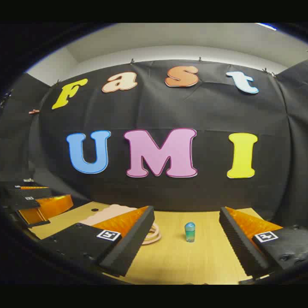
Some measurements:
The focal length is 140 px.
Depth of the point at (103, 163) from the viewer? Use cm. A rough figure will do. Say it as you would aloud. seventy-five centimetres
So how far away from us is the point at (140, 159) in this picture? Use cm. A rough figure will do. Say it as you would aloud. seventy-one centimetres
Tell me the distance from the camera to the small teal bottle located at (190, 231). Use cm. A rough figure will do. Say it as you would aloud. forty-one centimetres
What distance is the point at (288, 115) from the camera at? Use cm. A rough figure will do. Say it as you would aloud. fifty-three centimetres
